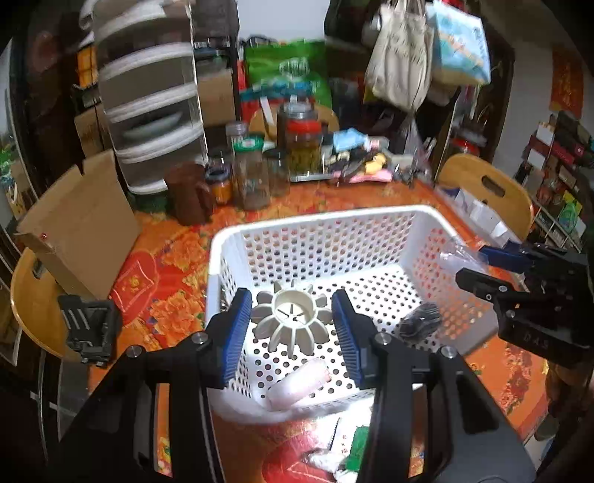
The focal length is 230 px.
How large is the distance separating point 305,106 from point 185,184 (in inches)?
13.88

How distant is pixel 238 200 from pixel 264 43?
95.8cm

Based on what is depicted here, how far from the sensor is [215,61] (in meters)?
0.619

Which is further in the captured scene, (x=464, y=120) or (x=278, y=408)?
(x=464, y=120)

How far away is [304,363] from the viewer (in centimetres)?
25.2

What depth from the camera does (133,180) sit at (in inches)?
17.32

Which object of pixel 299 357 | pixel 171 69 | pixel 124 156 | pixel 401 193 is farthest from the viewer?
pixel 401 193

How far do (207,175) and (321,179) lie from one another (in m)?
0.288

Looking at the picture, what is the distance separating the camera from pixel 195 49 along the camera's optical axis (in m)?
0.575

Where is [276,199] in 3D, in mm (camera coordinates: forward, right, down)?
(523, -33, -84)

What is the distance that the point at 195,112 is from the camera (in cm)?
44.9

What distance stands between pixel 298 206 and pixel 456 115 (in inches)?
83.68

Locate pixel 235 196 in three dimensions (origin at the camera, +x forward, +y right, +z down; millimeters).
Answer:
(527, -130, -93)

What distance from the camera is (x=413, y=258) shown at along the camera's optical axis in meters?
0.332

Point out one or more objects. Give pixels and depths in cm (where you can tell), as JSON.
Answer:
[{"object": "white ribbed ring", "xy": [293, 323]}, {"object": "pink roll", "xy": [297, 383], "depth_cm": 21.4}]

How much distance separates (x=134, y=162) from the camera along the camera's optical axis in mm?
393

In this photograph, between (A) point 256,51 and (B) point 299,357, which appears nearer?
(B) point 299,357

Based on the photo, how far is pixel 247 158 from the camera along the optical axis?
41.5 cm
